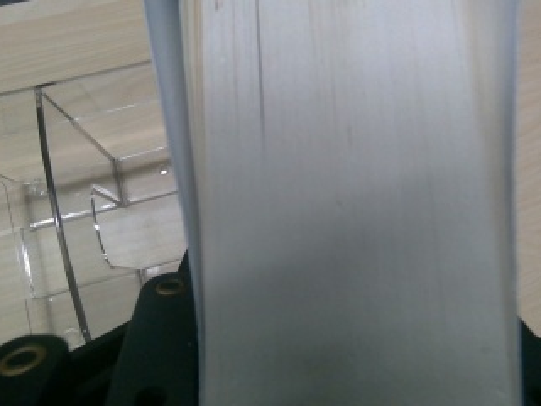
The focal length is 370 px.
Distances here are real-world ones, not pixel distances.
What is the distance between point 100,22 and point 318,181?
1.215 ft

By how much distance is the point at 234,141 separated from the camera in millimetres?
62

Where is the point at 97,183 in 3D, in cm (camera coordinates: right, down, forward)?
(-14.6, -1.6, 30.5)

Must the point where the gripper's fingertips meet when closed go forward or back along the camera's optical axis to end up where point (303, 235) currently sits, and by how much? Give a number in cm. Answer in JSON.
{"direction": "back", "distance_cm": 5.3}

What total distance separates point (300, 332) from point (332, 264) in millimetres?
12

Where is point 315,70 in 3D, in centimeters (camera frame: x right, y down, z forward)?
(0.7, -2.2, 6.2)

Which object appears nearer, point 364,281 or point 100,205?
point 364,281

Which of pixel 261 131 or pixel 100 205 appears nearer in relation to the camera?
pixel 261 131

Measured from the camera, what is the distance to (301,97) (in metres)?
0.06

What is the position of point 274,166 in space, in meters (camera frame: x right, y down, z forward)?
(0.001, -0.006, 0.061)

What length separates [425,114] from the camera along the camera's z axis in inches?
2.41

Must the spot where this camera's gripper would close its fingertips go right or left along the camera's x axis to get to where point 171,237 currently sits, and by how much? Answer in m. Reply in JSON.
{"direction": "left", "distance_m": 0.090}

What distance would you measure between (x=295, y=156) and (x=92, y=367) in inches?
2.20

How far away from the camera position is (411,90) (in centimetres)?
6.1

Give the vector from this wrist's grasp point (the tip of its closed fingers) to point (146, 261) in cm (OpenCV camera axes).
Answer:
(-10.9, 4.0, 18.5)

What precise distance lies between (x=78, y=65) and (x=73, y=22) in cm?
4.4

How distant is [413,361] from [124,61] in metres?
0.36

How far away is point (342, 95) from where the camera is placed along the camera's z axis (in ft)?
0.20

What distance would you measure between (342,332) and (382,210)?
0.02 meters

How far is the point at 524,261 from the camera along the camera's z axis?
0.33 m

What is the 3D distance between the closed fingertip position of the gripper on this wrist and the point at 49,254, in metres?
0.26

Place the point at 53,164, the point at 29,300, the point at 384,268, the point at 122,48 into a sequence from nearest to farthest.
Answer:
the point at 384,268 < the point at 53,164 < the point at 29,300 < the point at 122,48

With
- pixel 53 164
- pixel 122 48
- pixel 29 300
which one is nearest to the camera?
pixel 53 164

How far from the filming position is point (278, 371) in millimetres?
60

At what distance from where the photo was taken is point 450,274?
0.196ft

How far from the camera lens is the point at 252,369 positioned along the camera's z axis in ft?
0.20

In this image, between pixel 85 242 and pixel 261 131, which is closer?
pixel 261 131
